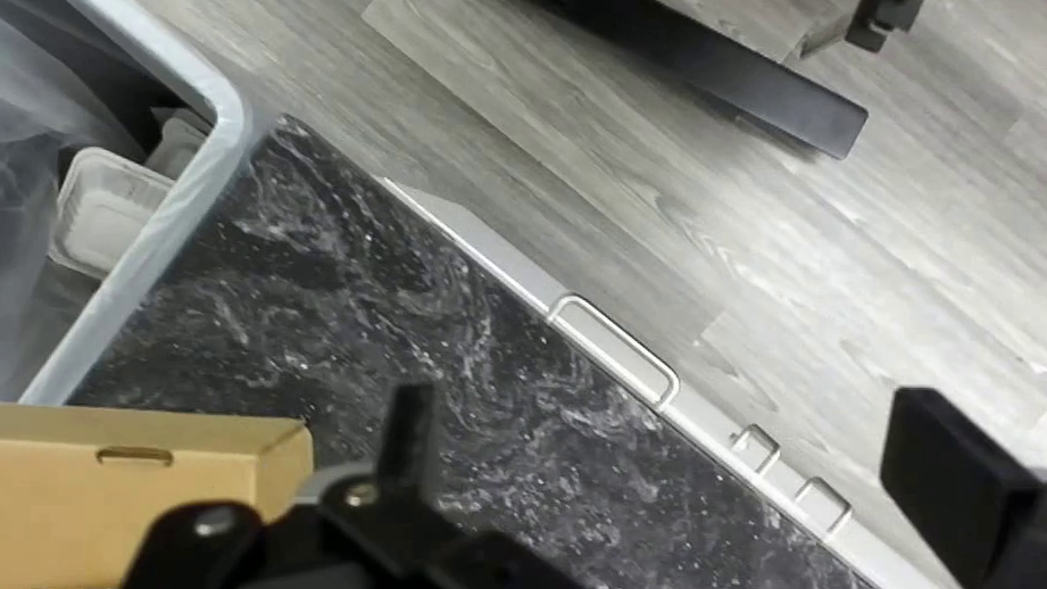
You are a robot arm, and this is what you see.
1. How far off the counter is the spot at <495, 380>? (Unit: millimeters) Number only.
0
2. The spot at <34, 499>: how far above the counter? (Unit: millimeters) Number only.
85
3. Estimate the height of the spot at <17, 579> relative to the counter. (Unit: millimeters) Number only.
86
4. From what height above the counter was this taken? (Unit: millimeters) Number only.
460
